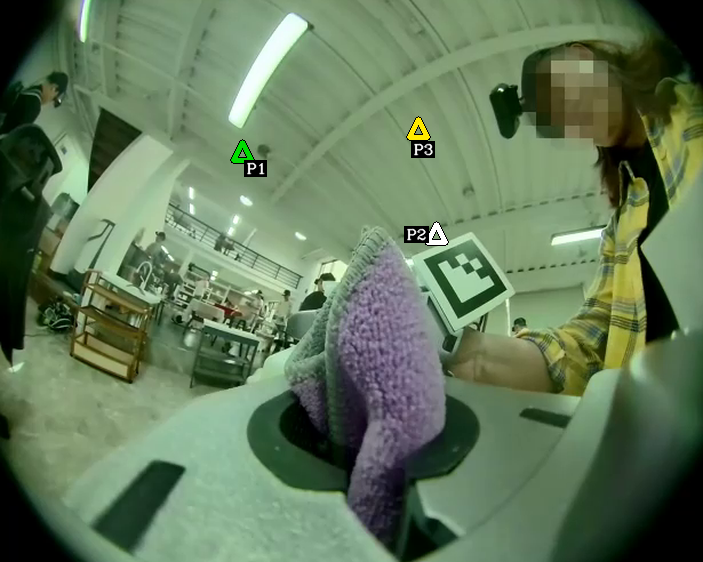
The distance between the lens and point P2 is 8.4 ft.
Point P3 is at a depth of 4.2 ft.
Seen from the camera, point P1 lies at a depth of 6.2 ft.
